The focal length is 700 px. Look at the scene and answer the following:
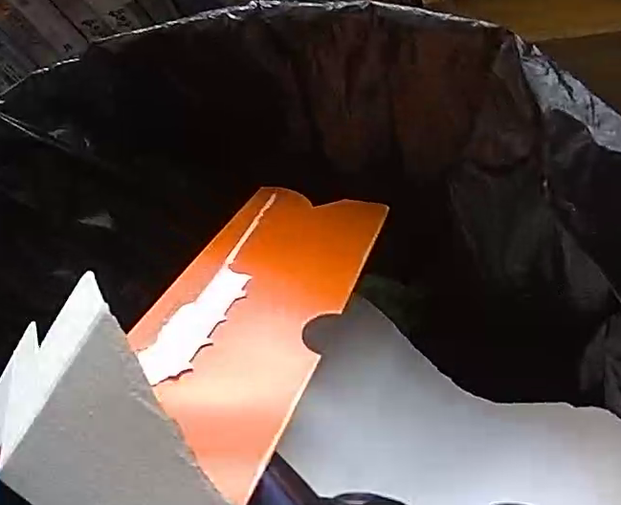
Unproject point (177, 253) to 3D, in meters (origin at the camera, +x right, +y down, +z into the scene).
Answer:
(-0.051, 0.000, 0.271)

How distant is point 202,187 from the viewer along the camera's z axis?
0.832ft

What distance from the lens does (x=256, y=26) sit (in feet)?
0.644

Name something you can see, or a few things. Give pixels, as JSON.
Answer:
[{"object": "bag", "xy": [612, 219]}]

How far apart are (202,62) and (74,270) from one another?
0.333 ft

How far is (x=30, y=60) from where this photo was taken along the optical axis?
393mm

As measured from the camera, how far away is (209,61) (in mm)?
211

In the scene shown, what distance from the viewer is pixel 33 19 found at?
14.55 inches

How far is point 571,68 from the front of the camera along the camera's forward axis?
1.192 ft

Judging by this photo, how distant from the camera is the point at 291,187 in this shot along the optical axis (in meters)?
0.237

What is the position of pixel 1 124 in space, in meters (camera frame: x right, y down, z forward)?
(-0.108, -0.047, 0.235)

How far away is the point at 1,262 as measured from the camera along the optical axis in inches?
9.66
